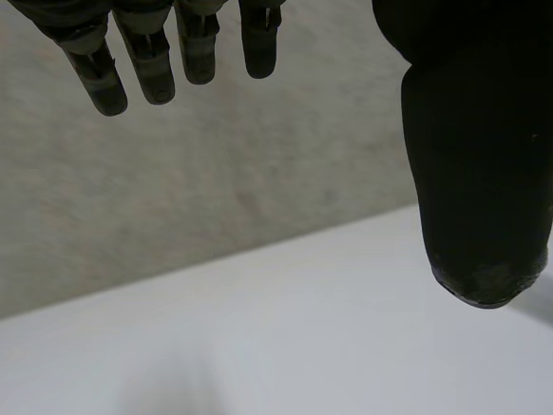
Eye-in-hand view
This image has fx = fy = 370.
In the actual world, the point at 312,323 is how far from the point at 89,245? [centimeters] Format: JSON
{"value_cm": 41.6}
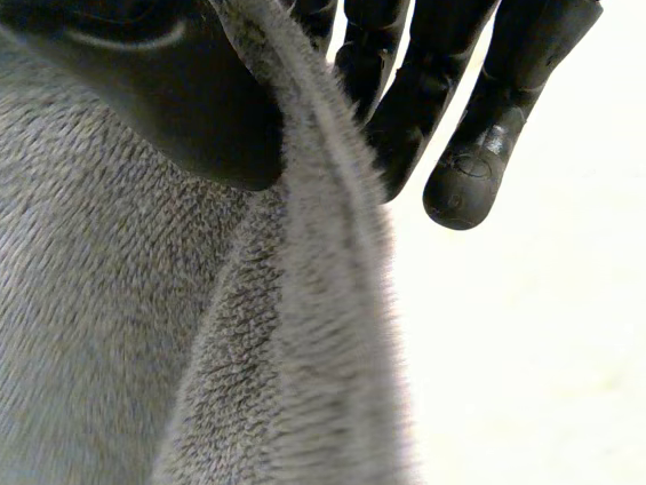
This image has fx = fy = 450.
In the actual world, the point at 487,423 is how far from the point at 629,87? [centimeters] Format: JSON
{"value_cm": 48.5}
